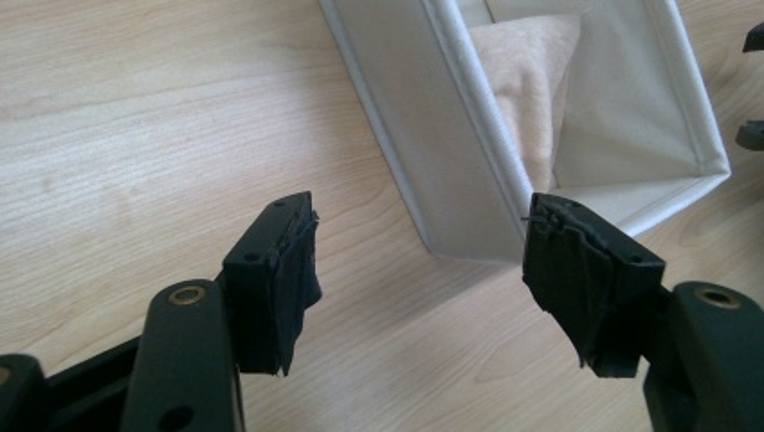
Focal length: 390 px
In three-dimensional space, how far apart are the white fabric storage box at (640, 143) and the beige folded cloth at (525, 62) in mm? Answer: approx. 71 millimeters
